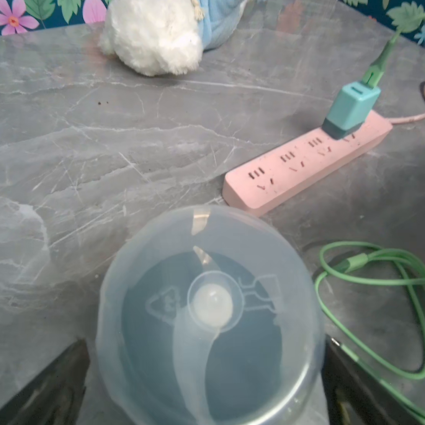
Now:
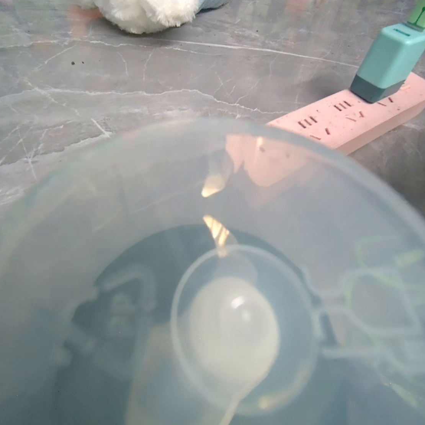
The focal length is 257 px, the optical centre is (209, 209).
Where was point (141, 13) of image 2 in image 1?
[155, 63]
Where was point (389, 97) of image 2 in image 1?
[353, 134]
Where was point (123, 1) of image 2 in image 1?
[140, 54]
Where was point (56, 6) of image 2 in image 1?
[80, 49]
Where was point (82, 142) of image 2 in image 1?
[114, 172]
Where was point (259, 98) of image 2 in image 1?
[251, 132]
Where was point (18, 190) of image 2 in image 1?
[70, 212]
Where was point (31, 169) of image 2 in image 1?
[77, 194]
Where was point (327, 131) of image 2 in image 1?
[302, 164]
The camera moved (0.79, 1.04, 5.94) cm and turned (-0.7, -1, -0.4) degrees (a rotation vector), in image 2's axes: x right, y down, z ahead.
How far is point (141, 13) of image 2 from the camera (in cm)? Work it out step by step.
Match in image 1: (155, 63)
Lens distortion: small, but non-square pixels can throw off triangulation
Depth by eye ≈ 25.9 cm
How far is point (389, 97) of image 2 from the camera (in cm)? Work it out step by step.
Match in image 1: (353, 134)
Lens distortion: small, but non-square pixels can throw off triangulation
Depth by eye ≈ 22.9 cm
